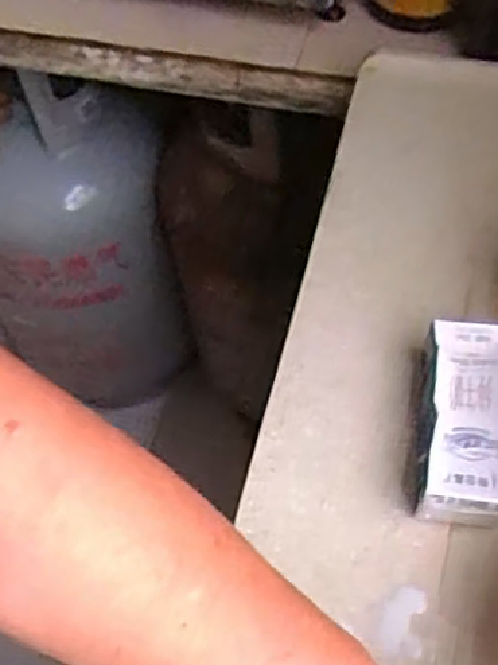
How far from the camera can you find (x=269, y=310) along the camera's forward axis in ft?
4.062

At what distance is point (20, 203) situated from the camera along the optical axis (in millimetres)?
1196

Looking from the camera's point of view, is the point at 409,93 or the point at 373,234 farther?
the point at 409,93

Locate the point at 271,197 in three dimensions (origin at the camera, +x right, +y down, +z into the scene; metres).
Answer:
(0.031, -0.169, 1.097)

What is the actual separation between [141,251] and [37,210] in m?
0.145

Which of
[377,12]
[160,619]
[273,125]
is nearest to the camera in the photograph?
[160,619]

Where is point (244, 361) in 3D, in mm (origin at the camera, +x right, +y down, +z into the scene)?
(-6, 47, 1303)

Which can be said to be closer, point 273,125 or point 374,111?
point 374,111

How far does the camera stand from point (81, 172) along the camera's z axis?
1155 millimetres

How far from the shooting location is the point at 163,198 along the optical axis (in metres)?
1.163

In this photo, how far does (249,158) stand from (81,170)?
241 millimetres

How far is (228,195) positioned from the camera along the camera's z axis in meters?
1.119

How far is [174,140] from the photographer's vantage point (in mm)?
1088

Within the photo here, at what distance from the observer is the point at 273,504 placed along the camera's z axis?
51.3cm

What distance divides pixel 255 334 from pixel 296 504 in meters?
0.766

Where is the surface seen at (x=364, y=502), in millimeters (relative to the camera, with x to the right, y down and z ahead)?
(72, 107, 509)

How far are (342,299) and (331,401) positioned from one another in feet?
0.290

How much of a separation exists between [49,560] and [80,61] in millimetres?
700

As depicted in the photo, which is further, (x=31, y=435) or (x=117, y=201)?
(x=117, y=201)

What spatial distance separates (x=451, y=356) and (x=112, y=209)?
750 mm

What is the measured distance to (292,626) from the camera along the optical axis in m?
0.307

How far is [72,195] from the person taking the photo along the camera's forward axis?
1179 millimetres

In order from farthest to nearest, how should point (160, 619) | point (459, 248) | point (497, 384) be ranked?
point (459, 248) → point (497, 384) → point (160, 619)
